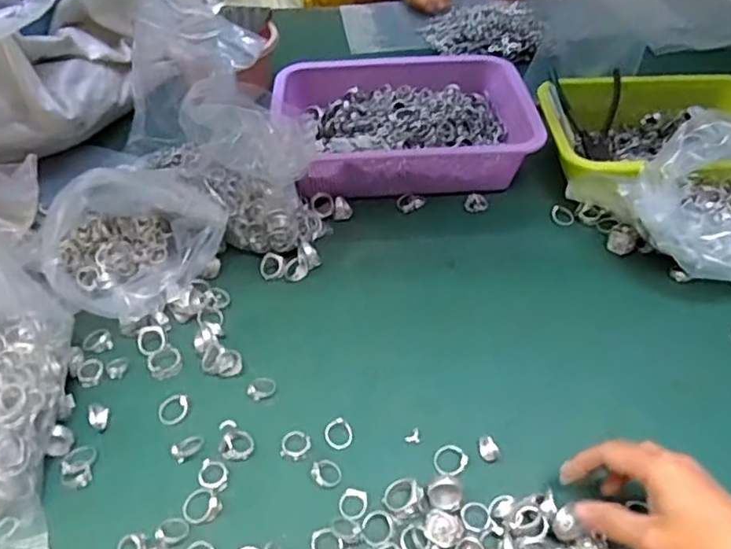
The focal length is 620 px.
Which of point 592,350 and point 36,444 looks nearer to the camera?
point 36,444

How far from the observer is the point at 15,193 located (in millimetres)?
699

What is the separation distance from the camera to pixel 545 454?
49.6 centimetres

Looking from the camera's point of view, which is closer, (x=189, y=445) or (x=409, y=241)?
(x=189, y=445)

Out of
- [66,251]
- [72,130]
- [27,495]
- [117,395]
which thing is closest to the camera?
[27,495]

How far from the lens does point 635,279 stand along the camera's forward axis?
62.8 cm

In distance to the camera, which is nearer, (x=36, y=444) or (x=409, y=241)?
(x=36, y=444)

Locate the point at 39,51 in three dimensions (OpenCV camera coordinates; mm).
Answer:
(-380, -260, 722)

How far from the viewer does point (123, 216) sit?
0.642 meters

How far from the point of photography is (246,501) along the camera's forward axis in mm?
458

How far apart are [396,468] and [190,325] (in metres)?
0.243

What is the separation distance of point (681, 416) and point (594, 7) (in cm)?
85.9

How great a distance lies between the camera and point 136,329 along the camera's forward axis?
0.571 meters

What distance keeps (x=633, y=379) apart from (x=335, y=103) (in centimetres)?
48.5

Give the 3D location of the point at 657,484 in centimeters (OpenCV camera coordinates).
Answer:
(16.8, 12.0, 35.9)

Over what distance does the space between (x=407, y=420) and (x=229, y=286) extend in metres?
0.233

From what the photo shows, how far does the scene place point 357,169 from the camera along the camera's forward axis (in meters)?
0.683

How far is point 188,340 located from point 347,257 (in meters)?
0.182

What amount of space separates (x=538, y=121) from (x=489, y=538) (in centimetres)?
45.9

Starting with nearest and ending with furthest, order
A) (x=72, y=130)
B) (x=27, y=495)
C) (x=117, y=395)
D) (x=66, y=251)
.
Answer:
(x=27, y=495) < (x=117, y=395) < (x=66, y=251) < (x=72, y=130)

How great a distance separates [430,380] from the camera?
0.541 m

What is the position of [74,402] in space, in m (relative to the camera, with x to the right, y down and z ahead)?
(-0.246, 0.108, 0.525)

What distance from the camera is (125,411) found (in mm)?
517
